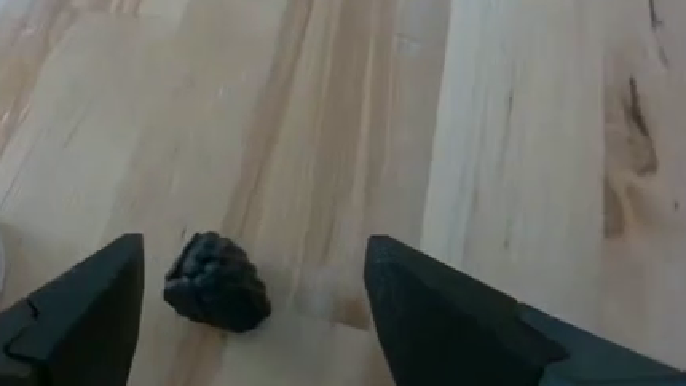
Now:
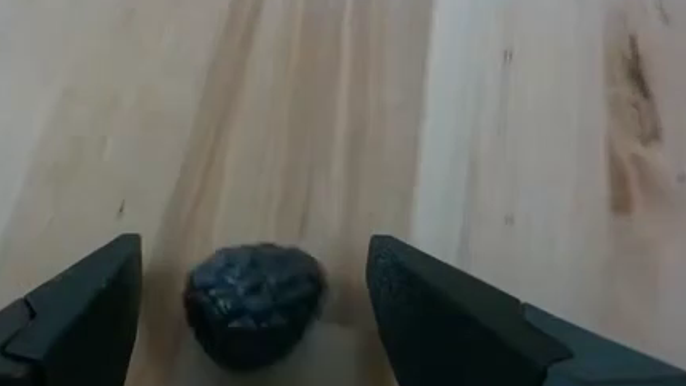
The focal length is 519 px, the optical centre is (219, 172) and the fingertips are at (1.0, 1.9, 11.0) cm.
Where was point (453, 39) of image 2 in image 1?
[461, 88]
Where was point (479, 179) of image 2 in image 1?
[481, 208]
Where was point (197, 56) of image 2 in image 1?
[243, 108]
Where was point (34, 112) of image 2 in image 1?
[118, 157]
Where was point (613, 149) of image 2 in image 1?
[608, 179]
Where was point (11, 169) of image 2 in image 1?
[102, 202]
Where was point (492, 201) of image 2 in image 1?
[491, 227]
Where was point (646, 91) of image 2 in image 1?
[644, 128]
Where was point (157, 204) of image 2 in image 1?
[211, 228]
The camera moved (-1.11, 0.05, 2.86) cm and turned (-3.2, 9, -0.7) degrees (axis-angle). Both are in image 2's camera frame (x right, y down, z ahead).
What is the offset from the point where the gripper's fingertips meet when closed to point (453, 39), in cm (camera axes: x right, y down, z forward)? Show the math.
In image 1: (461, 88)
Lens distortion: small
With the camera's turn undone = (461, 88) rotated by (3.2, -9, 0.7) degrees = (371, 66)
Disparity in x = 371 - 453 = -82 px
Pixels from centre = 371 - 219 = 152 px
Depth = (focal length · move right - pixels from centre · move ahead) / disparity = (519 · (-1.11) - 152 · 2.86) / (-82) = (-576.09 - 434.72) / (-82) = -1010.81 / (-82) = 12.3 cm
Right of the camera = (x - centre x) · depth / focal length = (453 - 219) · 12.3 / 519 = 5.5 cm
Down from the camera = (y - centre y) · depth / focal length = (39 - 172) · 12.3 / 519 = -3.2 cm
From the fingertips = (right, down, depth) - fingertips = (5.5, -3.2, 12.3) - (1.0, 1.9, 11.0) = (4.5, -5.1, 1.3) cm
Between the fingers? no
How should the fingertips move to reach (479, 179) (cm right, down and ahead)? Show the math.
In image 1: (481, 208)
Lens distortion: small
With the camera's turn undone = (481, 208) rotated by (3.2, -9, 0.7) degrees = (385, 180)
Disparity in x = 385 - 479 = -94 px
Pixels from centre = 385 - 219 = 166 px
Depth = (focal length · move right - pixels from centre · move ahead) / disparity = (519 · (-1.11) - 166 · 2.86) / (-94) = (-576.09 - 474.76) / (-94) = -1050.85 / (-94) = 11.2 cm
Right of the camera = (x - centre x) · depth / focal length = (479 - 219) · 11.2 / 519 = 5.6 cm
Down from the camera = (y - centre y) · depth / focal length = (179 - 172) · 11.2 / 519 = 0.2 cm
From the fingertips = (right, down, depth) - fingertips = (5.6, 0.2, 11.2) - (1.0, 1.9, 11.0) = (4.6, -1.7, 0.2) cm
Between the fingers? maybe
